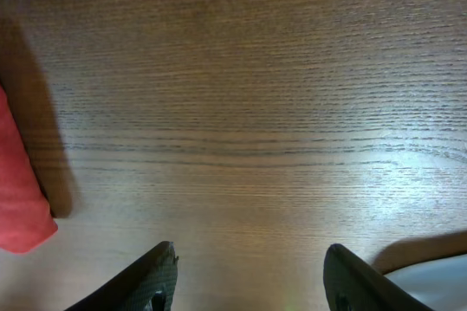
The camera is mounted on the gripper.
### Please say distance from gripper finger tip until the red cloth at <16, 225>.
23.7 cm

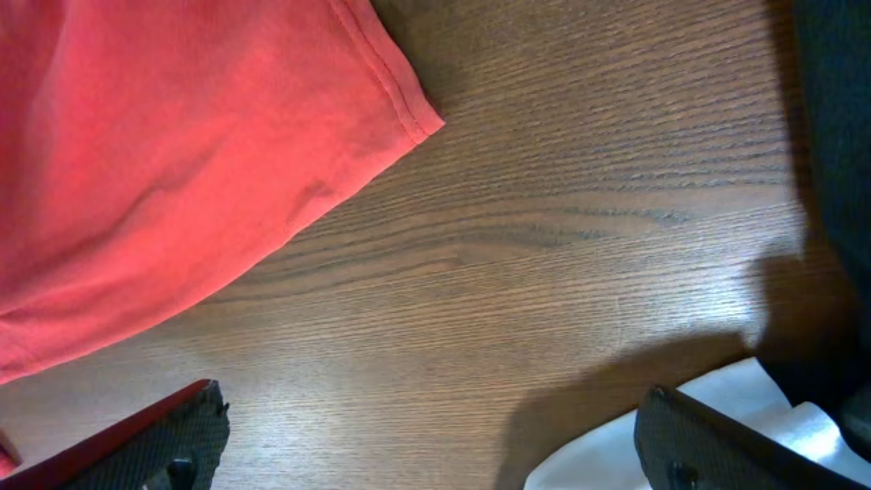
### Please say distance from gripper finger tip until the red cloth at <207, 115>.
19.5 cm

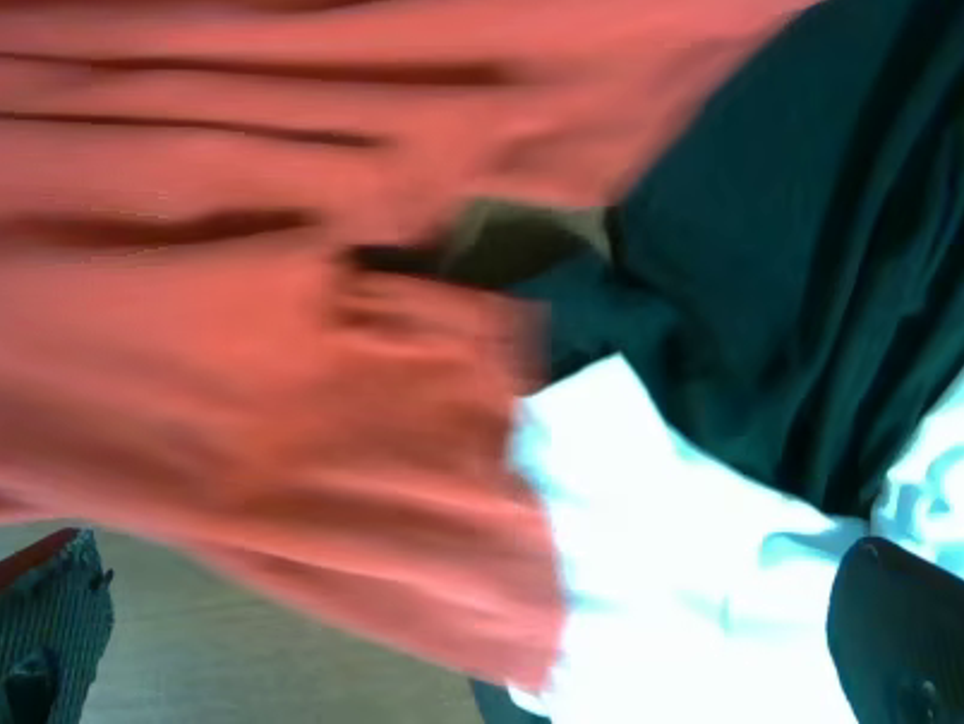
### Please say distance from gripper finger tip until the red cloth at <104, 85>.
28.4 cm

